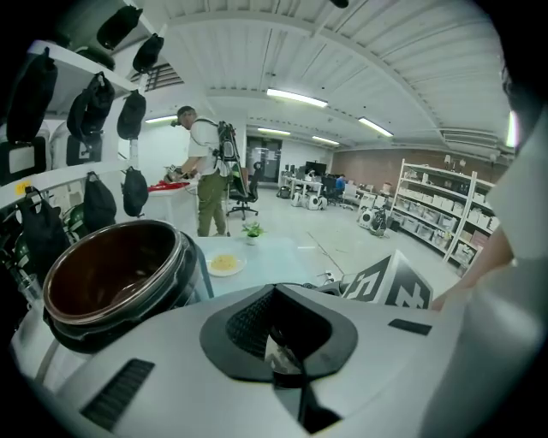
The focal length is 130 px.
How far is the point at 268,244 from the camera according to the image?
566mm

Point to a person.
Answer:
(206, 172)

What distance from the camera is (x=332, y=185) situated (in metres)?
4.29

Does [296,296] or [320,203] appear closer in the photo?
[296,296]

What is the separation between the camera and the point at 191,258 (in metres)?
0.16

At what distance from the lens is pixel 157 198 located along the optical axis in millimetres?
942

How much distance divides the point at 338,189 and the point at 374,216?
210.9 centimetres

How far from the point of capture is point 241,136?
3769 millimetres

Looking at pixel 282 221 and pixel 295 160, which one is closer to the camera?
pixel 282 221

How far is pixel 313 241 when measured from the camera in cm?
204.6

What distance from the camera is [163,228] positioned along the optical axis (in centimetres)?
18.6

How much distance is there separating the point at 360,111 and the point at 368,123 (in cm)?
42.9

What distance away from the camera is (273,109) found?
3.12 metres

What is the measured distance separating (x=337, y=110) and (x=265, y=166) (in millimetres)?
3217

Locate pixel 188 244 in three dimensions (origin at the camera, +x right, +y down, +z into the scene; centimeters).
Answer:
(-12.8, 3.8, 17.6)

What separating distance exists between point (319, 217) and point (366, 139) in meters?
3.94

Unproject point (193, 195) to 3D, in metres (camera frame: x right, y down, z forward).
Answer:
(-1.092, -0.335, 1.604)

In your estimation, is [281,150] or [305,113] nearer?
[305,113]
